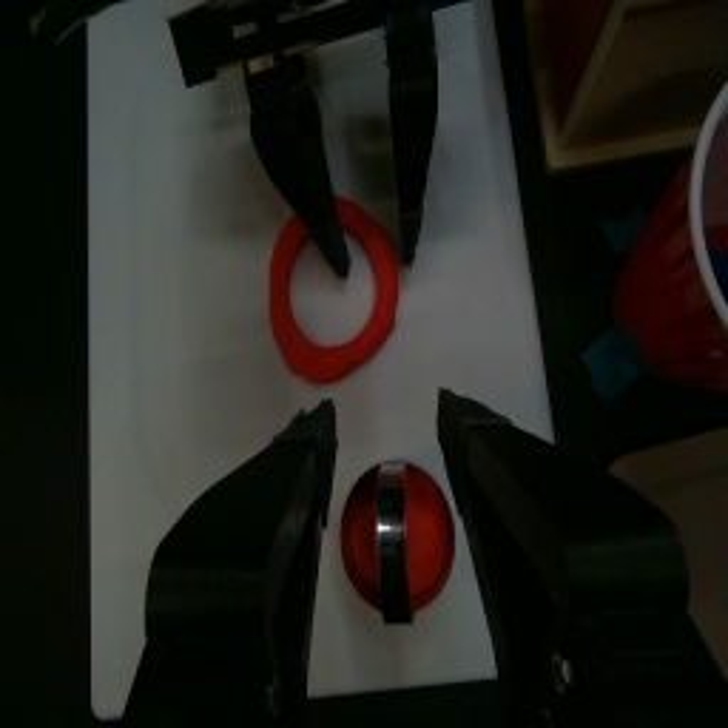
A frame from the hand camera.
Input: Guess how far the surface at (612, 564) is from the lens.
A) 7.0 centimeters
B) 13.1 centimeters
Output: A)
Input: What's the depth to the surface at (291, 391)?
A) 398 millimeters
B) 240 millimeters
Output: B)
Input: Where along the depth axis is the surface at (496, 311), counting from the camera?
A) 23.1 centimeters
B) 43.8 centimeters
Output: A)
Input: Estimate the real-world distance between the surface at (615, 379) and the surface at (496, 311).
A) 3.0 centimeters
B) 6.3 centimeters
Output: B)
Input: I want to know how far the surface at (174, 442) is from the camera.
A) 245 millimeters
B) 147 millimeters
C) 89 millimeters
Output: A)
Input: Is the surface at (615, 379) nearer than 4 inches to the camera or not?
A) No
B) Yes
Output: A)
